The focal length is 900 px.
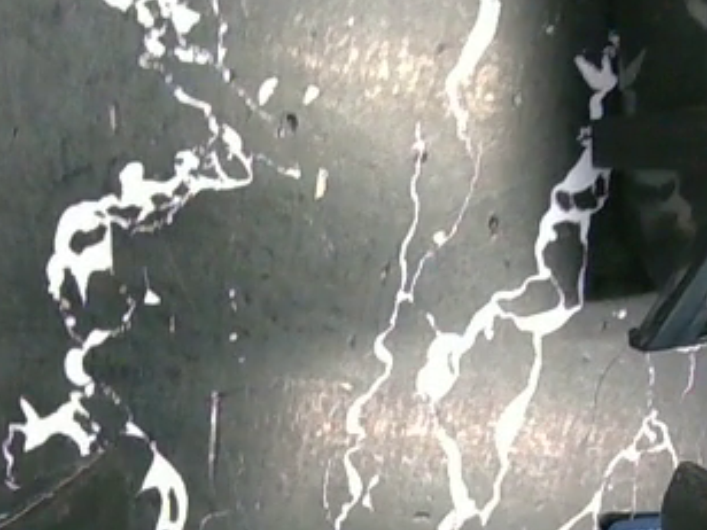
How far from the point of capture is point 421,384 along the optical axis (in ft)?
0.869

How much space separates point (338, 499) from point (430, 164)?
0.102 metres

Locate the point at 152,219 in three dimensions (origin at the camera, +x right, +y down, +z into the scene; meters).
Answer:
(-0.054, -0.012, 0.252)

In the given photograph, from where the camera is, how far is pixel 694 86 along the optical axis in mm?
199

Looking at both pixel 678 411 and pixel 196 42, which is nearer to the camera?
pixel 196 42

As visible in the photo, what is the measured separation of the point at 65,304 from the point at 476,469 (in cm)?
12.9

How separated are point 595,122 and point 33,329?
0.547ft

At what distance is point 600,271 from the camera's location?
267 mm

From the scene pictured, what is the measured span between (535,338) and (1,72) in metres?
0.164

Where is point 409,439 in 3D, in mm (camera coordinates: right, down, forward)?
(17, 52, 266)

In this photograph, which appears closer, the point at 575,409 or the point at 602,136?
the point at 602,136

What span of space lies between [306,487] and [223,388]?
0.039 m

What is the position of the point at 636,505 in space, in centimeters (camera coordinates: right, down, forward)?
(9.1, 7.7, 27.7)

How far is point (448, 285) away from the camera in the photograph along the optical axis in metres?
0.263

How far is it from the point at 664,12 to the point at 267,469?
0.162 metres

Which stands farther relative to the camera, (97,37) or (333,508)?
(333,508)

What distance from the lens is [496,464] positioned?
27.0 cm

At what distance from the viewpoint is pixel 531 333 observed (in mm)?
267

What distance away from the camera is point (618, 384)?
0.891 feet

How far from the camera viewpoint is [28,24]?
0.243 m

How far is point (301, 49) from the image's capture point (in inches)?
9.89
